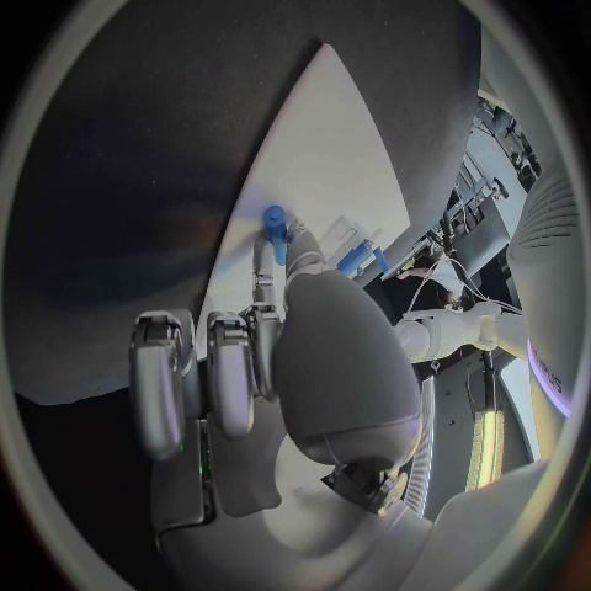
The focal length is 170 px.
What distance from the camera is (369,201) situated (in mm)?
158

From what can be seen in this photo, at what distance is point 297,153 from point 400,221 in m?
0.28

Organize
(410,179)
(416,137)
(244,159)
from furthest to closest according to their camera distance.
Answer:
(410,179), (416,137), (244,159)

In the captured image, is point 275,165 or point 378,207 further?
point 378,207

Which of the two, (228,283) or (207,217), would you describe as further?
(228,283)

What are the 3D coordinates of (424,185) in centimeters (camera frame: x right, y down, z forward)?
(21.5, -14.2, 19.3)

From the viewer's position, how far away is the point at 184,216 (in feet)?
0.26

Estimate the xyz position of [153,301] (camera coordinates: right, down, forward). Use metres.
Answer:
(-0.114, 0.004, 0.109)

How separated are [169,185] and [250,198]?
0.05 metres

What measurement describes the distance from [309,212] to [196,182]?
88 mm

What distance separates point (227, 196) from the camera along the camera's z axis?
8.5cm

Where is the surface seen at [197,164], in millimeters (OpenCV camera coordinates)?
(-44, -49, 62)

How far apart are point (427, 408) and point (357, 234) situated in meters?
3.18

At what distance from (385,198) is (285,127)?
0.526ft

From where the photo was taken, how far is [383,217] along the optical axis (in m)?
0.21

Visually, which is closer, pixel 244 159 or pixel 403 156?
pixel 244 159

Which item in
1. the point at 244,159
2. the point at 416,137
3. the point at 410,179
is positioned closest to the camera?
the point at 244,159

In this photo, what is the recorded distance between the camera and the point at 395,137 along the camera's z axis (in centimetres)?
9.8

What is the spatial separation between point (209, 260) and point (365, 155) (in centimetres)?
13.6

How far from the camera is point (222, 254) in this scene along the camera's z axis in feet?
0.38

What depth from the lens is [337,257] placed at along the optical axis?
196 millimetres

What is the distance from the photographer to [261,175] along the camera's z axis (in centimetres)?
8.3

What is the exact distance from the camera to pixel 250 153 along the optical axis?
72mm
